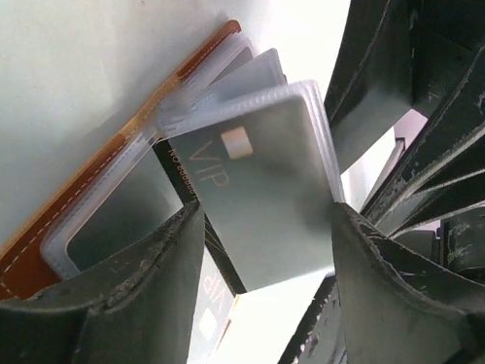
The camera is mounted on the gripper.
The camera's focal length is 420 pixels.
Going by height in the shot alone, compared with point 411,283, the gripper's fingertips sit higher.
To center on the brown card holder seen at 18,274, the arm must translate left.
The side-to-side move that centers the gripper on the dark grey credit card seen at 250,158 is 0.6 centimetres to the left.
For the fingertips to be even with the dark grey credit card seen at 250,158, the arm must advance 1.4 centimetres.
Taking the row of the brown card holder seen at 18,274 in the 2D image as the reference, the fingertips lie above it.
